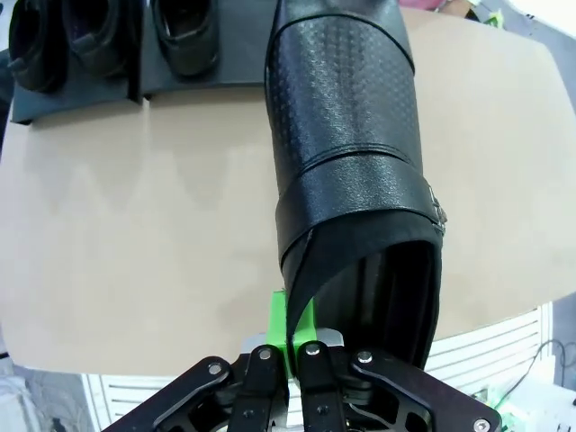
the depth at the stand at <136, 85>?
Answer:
~38.1 cm.
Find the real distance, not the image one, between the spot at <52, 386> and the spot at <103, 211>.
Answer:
~136.9 cm.
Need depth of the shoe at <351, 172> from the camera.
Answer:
~10.6 cm.
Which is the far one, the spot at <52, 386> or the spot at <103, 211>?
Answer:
The spot at <52, 386>.
